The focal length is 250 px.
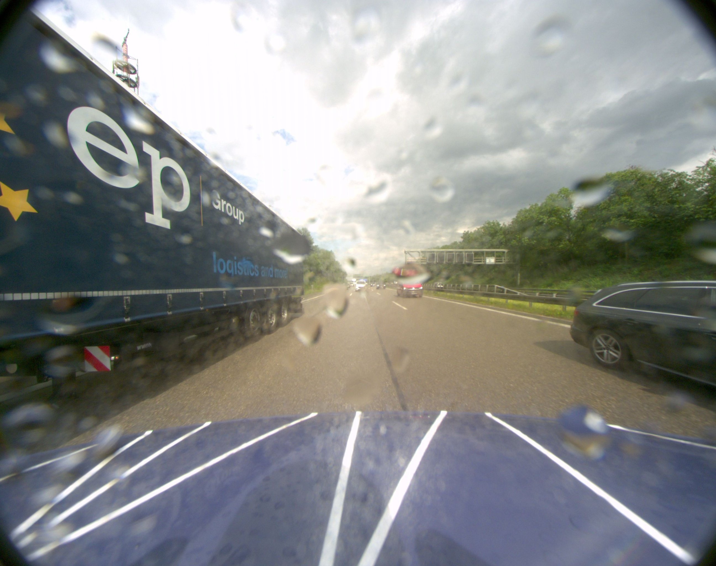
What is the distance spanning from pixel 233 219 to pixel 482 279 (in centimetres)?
7424

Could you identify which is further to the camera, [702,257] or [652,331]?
[702,257]

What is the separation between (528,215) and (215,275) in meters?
56.8

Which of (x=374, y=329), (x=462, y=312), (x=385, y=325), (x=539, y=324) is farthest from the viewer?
(x=462, y=312)

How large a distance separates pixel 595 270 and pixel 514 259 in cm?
1465

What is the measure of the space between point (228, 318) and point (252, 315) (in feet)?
2.33

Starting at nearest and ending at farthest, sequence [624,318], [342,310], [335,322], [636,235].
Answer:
[624,318]
[335,322]
[342,310]
[636,235]

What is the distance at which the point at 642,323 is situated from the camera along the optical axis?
11.6 feet

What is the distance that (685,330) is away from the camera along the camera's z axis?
3.22m

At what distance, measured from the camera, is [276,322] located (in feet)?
27.5

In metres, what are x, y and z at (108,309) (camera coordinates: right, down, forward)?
(-2.78, 0.27, 2.79)

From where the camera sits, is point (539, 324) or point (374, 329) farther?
point (374, 329)

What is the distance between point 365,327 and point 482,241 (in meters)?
68.2

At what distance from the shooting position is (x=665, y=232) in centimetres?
3143

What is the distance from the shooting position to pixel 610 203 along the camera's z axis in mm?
35192

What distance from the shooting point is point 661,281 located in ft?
91.4

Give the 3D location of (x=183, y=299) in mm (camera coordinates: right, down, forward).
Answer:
(-2726, 214, 3894)

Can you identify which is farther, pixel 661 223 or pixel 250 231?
pixel 661 223

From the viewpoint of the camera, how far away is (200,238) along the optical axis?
14.4 feet

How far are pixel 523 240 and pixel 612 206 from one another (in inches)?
566

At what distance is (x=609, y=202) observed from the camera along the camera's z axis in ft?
117

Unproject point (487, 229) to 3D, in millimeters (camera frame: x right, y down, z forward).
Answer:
(35071, -15331, 68814)

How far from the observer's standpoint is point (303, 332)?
8.71m
